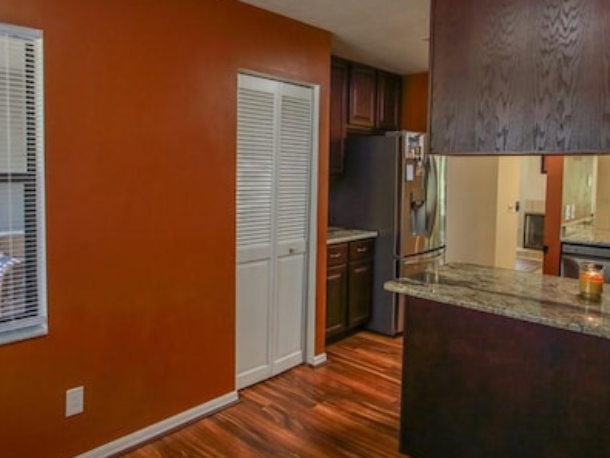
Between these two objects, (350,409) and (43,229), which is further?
(350,409)

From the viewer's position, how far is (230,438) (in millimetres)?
2671

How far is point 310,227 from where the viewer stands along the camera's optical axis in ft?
11.6

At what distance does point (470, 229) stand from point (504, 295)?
2.73 meters

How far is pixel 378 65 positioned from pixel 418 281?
8.60 ft

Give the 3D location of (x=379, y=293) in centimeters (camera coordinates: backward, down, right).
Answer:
(-434, 55, 64)

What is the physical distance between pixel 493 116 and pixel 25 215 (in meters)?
2.11

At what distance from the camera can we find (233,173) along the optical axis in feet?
9.49

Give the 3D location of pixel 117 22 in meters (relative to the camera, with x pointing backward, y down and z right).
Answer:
(-2.26, -0.99, -0.90)

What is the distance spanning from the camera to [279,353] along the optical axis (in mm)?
3464

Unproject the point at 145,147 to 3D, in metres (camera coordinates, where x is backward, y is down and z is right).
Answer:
(-2.43, -0.42, -0.81)

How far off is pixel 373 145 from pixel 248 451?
2.57m

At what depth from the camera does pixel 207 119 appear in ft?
8.87

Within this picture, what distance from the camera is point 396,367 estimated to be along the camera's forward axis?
367cm

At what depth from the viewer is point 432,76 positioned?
2.35m

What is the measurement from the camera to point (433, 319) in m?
2.40

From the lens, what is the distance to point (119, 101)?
2.30 m

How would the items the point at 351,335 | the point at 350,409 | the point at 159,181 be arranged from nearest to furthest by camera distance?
the point at 159,181 → the point at 350,409 → the point at 351,335

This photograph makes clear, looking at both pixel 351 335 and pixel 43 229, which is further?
pixel 351 335

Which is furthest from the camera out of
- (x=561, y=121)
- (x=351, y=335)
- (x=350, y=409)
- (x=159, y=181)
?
(x=351, y=335)

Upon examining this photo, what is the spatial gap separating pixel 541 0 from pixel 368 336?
9.78 ft

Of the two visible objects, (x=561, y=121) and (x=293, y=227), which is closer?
(x=561, y=121)

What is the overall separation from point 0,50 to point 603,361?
2.68m
